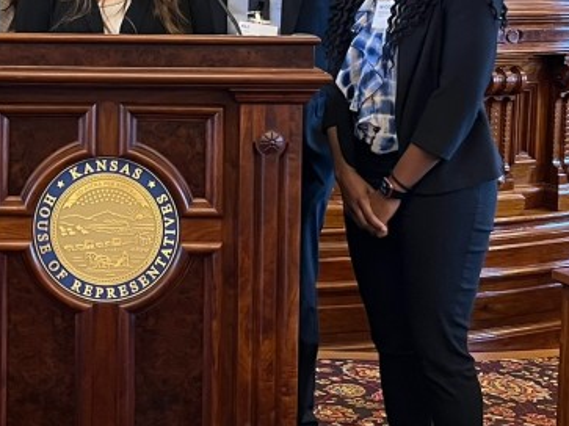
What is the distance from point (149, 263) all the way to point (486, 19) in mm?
874

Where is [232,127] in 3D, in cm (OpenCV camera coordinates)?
(-10, -16, 245)

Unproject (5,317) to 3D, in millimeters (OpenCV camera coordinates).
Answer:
(-529, 201, 2457)

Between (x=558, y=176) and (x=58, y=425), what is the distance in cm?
349

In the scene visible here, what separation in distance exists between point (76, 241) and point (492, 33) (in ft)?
3.20

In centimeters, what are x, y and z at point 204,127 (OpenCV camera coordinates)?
(-15, -16, 244)

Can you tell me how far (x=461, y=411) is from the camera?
288 cm

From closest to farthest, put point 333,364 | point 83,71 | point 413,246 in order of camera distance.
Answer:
point 83,71 < point 413,246 < point 333,364

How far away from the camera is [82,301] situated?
96.4 inches

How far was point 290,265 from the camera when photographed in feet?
8.22

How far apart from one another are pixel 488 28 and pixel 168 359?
0.94 meters

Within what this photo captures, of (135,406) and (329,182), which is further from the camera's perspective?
(329,182)

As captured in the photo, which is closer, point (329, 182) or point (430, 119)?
point (430, 119)

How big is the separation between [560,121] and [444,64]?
2.97 metres

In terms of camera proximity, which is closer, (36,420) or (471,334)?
(36,420)

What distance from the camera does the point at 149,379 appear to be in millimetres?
2504

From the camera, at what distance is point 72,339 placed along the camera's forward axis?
8.11 ft

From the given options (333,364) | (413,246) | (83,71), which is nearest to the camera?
(83,71)

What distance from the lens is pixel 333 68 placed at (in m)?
3.00

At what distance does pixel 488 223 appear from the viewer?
288 cm

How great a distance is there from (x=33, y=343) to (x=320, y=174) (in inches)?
38.6

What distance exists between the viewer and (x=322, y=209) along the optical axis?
10.8 ft

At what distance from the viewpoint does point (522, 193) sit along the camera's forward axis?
5535 mm
